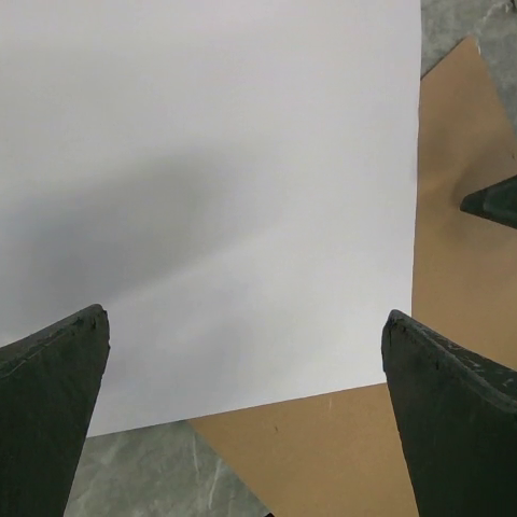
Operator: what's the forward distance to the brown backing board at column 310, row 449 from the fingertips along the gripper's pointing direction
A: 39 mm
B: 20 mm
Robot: B
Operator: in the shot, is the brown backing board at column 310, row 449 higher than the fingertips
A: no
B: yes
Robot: A
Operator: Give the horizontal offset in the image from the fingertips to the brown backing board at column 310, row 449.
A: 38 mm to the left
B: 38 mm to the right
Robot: B
